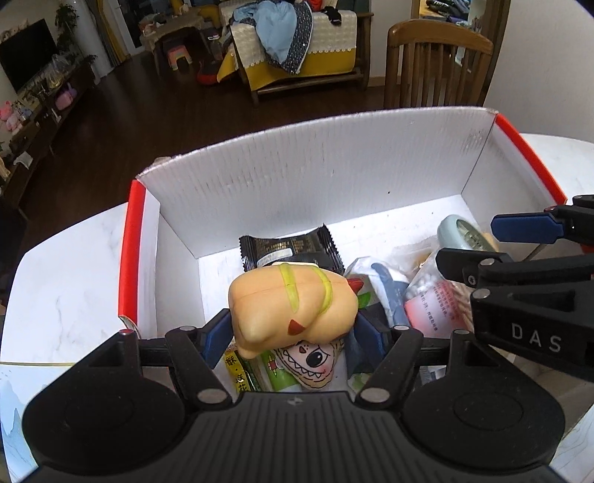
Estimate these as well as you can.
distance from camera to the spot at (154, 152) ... 153.7 cm
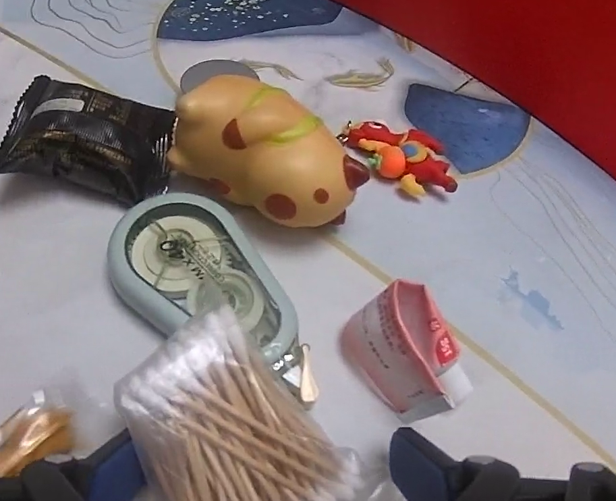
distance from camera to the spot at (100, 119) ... 18.9 cm
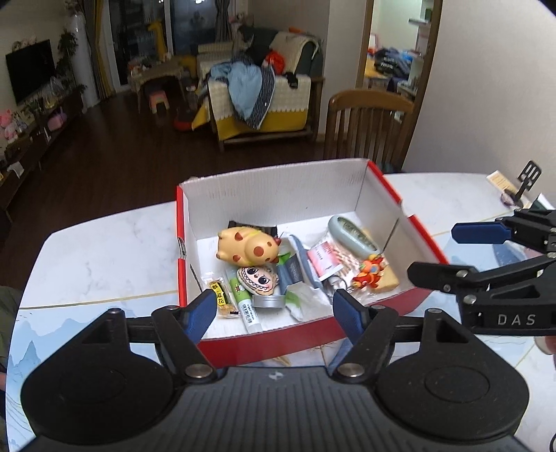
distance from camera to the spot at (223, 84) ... 147.2 cm
